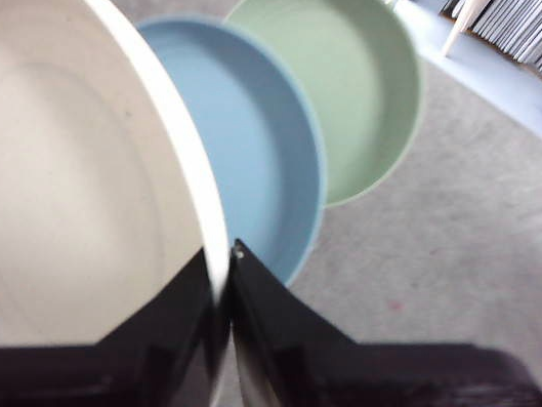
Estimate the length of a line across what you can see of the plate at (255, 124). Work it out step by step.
Actual size ~ 16.1 cm
Opposite edges: (202, 18), (305, 258)
Apparent size = sqrt((305 - 202)**2 + (258 - 18)**2) = 261 px
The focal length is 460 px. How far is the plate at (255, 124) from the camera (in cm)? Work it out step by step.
Distance = focal length * actual size / apparent size = 460 * 16.1 / 261 = 28.4 cm
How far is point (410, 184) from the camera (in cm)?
53.7
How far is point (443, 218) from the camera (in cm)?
51.4
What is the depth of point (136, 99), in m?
0.144
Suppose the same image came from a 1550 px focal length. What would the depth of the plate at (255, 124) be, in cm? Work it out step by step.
Distance = focal length * actual size / apparent size = 1550 * 16.1 / 261 = 95.6 cm
